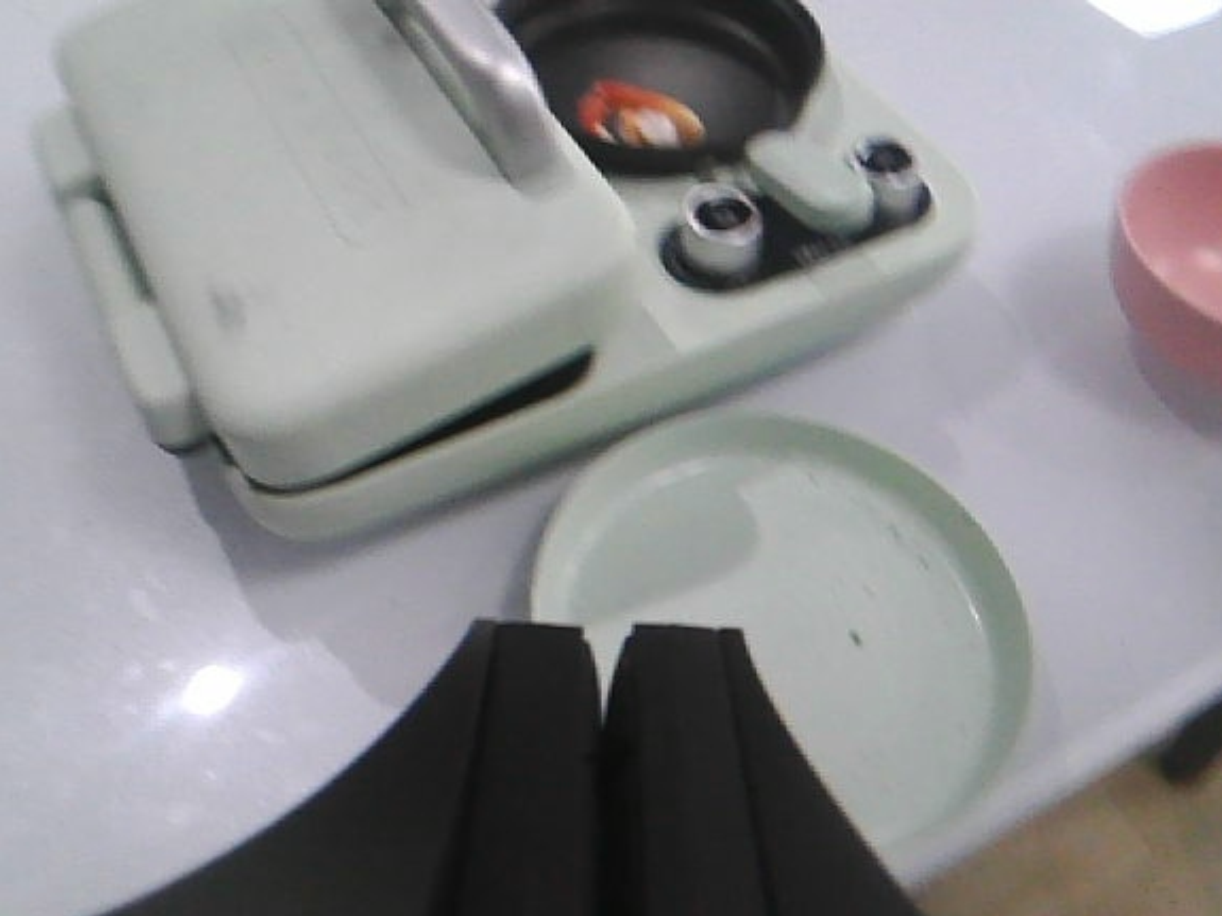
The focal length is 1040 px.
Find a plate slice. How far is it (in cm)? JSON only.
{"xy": [785, 530], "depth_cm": 42.9}
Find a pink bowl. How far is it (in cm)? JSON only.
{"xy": [1199, 232], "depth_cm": 52.4}
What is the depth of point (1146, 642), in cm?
40.9
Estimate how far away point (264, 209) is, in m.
0.384
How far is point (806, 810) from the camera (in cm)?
8.4
